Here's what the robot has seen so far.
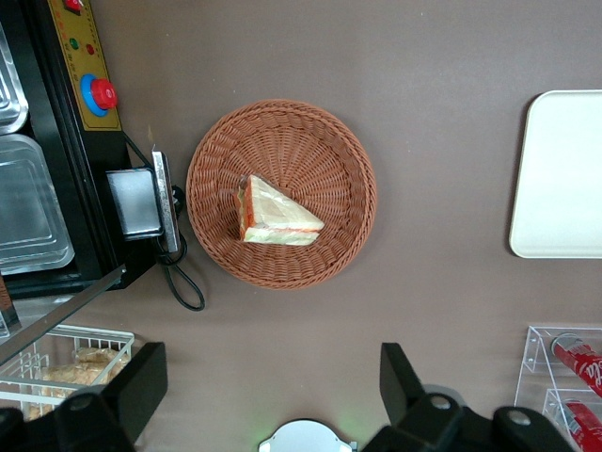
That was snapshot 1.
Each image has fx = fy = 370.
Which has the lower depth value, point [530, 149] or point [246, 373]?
Point [530, 149].
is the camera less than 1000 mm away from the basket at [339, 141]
Yes.
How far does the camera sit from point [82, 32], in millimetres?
About 499 mm.
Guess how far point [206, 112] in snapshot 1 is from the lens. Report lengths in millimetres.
About 578 mm.
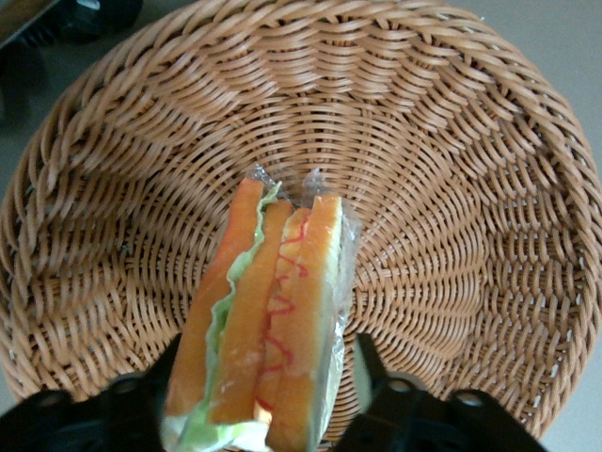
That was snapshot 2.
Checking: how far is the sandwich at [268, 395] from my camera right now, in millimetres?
About 98 mm.
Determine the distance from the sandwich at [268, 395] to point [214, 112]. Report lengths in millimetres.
About 136 mm.
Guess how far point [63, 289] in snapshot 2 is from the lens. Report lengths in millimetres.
About 170 mm.
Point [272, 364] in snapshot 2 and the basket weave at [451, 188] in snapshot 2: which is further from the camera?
The basket weave at [451, 188] in snapshot 2.
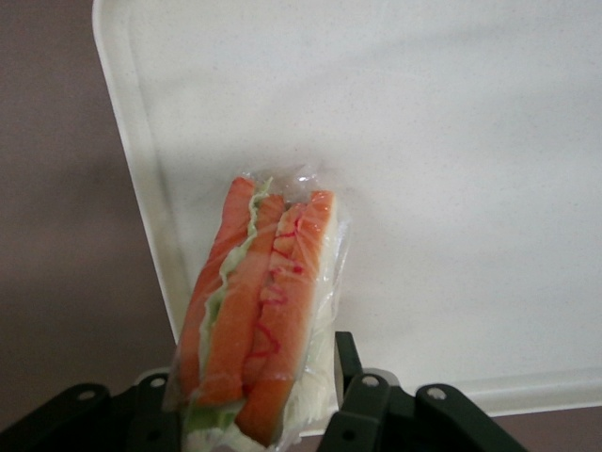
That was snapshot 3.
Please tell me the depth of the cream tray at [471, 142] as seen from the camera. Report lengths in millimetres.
About 185 mm.
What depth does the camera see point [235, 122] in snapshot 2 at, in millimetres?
About 186 mm.
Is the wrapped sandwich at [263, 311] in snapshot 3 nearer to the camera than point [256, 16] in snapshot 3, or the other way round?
The wrapped sandwich at [263, 311] in snapshot 3.
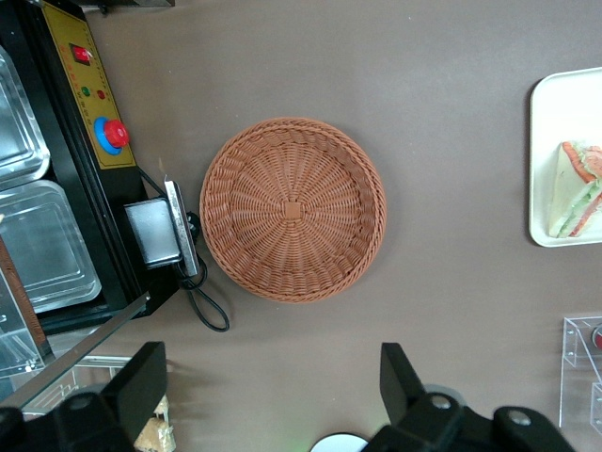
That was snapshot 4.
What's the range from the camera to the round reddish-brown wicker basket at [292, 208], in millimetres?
About 599 mm.
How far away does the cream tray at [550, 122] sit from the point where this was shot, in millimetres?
About 550 mm.
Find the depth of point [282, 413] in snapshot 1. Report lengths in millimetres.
About 725 mm.
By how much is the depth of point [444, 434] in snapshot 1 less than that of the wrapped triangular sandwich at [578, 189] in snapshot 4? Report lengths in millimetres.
407 mm.
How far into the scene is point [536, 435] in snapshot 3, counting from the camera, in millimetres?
About 247 mm.
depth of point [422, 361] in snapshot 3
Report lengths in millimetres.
About 226 mm.
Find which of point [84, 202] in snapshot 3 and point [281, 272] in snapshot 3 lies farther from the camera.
Point [84, 202] in snapshot 3.
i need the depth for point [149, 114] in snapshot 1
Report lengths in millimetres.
About 582 mm.
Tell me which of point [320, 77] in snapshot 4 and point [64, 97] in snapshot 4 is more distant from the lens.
Point [320, 77] in snapshot 4.
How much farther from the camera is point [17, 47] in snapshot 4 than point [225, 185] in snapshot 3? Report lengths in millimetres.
260 mm.
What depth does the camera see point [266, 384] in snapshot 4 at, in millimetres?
About 703 mm.
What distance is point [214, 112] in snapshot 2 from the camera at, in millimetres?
About 180 mm.
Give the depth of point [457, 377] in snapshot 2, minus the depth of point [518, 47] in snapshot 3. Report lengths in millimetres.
63 mm.
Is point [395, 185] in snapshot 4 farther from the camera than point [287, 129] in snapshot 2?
Yes.
